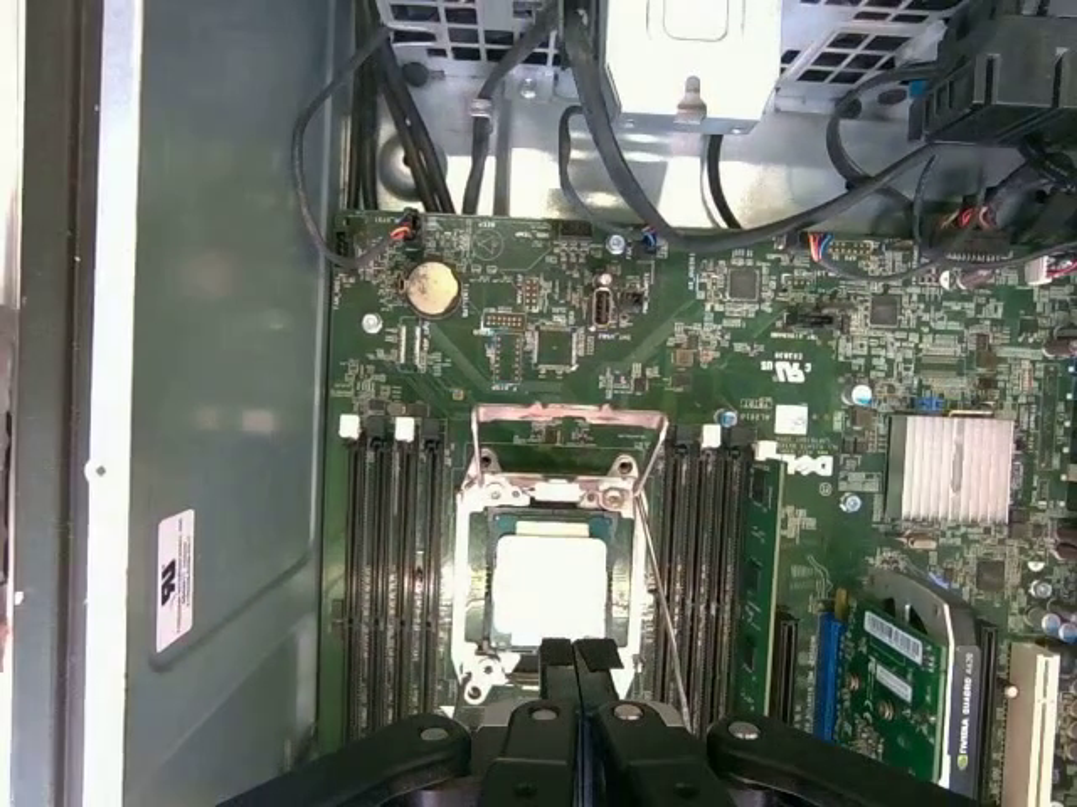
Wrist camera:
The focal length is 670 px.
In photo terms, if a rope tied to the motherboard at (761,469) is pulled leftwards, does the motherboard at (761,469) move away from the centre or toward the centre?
toward the centre
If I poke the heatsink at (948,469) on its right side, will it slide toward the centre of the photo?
yes
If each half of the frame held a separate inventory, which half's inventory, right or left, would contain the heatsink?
right
